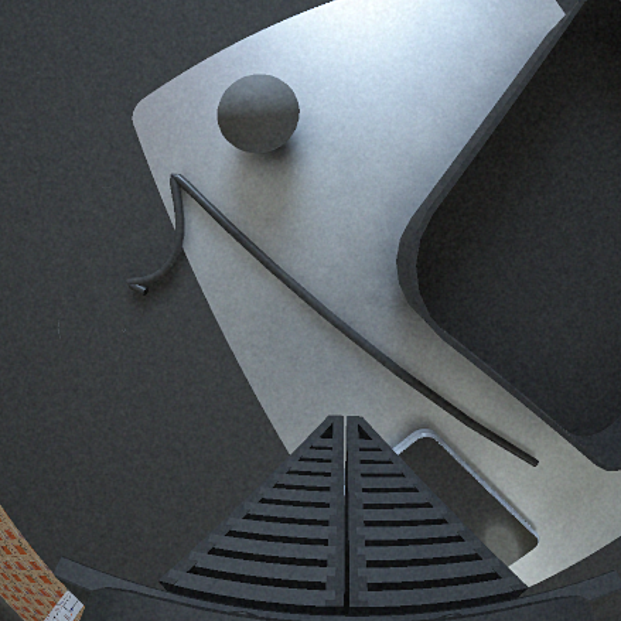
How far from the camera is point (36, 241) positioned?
20.6 cm

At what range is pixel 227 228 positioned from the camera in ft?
0.606

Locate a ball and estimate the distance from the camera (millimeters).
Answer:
(258, 113), 142 millimeters

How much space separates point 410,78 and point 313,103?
0.180ft

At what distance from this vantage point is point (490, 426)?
0.192 metres

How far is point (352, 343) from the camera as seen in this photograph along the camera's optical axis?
192 mm

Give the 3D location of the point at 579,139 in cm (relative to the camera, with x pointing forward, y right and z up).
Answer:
(15.5, 15.3, 9.9)

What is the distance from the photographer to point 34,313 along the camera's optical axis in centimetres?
21.6

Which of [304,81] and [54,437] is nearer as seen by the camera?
[304,81]

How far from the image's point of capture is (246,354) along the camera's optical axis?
20.0 centimetres

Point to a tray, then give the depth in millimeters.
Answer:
(584, 235), 164 millimeters

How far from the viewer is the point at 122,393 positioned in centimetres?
21.6

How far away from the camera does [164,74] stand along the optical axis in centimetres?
17.9

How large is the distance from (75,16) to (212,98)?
0.539 feet

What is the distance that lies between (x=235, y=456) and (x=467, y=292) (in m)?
0.166

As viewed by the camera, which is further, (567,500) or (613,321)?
(567,500)

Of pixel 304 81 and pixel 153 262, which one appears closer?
pixel 304 81

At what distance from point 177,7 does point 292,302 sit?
207 mm

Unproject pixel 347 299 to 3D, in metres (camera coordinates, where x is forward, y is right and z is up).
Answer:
(0.189, 0.019, 0.006)
